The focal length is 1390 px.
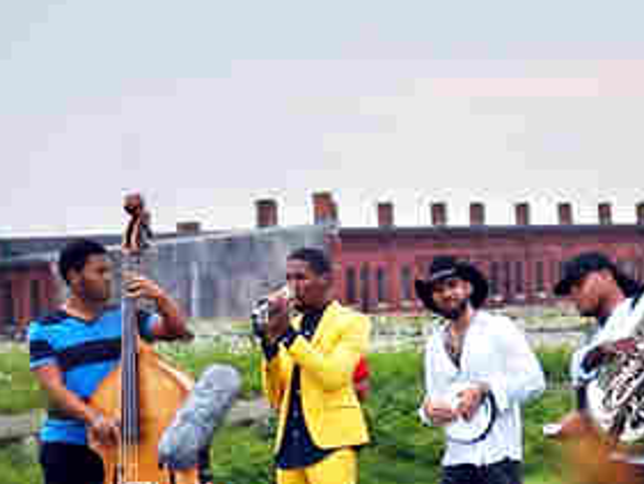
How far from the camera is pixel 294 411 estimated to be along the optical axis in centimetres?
721

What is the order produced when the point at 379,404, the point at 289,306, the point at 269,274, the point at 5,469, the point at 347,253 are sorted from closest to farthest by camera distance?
the point at 289,306 → the point at 5,469 → the point at 379,404 → the point at 269,274 → the point at 347,253

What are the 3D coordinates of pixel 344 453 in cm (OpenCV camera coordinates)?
(12, 109, 720)

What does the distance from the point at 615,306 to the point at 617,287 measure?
11 centimetres

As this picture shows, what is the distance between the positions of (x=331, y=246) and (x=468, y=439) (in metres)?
33.9

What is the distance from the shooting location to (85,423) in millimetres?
7695

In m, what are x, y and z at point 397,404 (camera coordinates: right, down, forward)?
(0.94, 2.03, 17.37)

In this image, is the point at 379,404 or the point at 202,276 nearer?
the point at 379,404

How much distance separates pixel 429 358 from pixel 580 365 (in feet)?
4.79

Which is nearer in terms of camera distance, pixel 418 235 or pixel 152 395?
pixel 152 395

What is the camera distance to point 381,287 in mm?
45015

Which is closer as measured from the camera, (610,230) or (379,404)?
(379,404)

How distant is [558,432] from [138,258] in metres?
2.98

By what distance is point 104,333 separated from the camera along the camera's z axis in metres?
8.04

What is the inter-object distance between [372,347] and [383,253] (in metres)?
21.9

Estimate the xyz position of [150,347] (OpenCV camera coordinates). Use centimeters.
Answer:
(-95, 59, 800)

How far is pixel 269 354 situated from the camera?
285 inches

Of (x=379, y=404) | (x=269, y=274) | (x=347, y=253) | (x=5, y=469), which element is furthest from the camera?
(x=347, y=253)

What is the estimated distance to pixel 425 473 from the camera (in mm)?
16209

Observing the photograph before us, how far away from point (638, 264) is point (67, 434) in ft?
150

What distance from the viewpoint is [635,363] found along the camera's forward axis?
20.0 ft

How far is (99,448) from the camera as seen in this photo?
7540 mm

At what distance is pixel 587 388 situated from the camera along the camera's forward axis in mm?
6185
